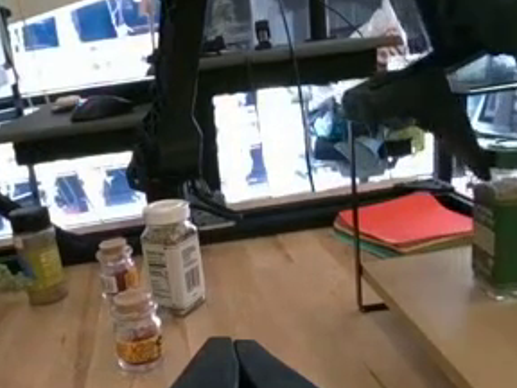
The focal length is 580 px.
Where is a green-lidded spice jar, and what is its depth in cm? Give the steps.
Location: (35, 234)
Edge pixels: (28, 207), (49, 301)
Span in the image = √((49 - 28)² + (301 - 207)²) = 96 px
Actual span ≈ 10.9 cm
Depth = focal length × actual span / span in the image = 580 × 10.9 / 96 = 65.9 cm
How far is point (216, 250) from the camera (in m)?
0.742
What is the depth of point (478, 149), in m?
0.385
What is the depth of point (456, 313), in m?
0.410
